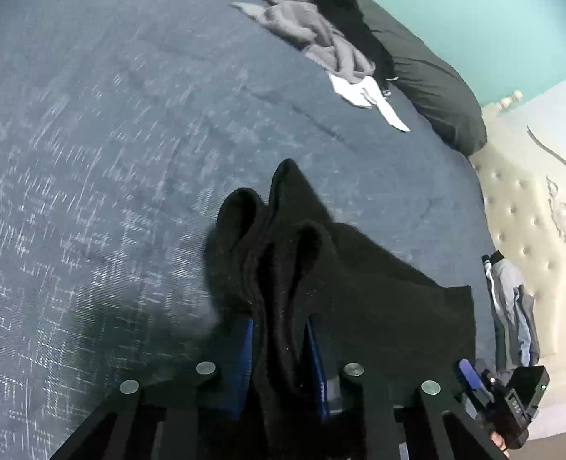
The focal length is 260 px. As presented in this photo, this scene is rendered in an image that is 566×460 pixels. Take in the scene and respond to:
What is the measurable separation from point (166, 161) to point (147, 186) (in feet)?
0.087

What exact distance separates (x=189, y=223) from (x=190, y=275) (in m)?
0.036

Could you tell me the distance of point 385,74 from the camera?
1.978 ft

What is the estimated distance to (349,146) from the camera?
0.349 m

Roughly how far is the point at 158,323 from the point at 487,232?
3.910 ft

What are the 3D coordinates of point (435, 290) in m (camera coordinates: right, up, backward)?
(0.202, -0.076, -0.294)

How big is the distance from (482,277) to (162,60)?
0.900 metres

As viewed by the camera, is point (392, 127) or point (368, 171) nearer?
point (368, 171)

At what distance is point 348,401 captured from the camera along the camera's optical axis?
6.4 cm

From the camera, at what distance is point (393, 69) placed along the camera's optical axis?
70.2 cm

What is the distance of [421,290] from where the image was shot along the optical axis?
0.270 meters

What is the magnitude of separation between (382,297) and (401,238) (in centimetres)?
14.5

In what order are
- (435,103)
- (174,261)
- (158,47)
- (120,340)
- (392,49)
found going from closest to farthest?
1. (120,340)
2. (174,261)
3. (158,47)
4. (392,49)
5. (435,103)

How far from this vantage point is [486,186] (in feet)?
3.133

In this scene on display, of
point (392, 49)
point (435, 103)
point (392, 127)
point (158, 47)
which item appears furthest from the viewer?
point (435, 103)

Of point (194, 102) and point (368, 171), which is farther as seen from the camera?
point (368, 171)

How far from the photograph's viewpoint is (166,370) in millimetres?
126

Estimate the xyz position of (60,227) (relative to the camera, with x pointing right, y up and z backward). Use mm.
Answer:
(-133, 5, -113)

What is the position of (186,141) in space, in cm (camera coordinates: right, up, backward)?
(-7.6, 7.1, -18.9)

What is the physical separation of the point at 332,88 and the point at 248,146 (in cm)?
28.4

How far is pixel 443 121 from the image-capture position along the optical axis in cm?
85.2

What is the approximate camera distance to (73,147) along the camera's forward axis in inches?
5.04
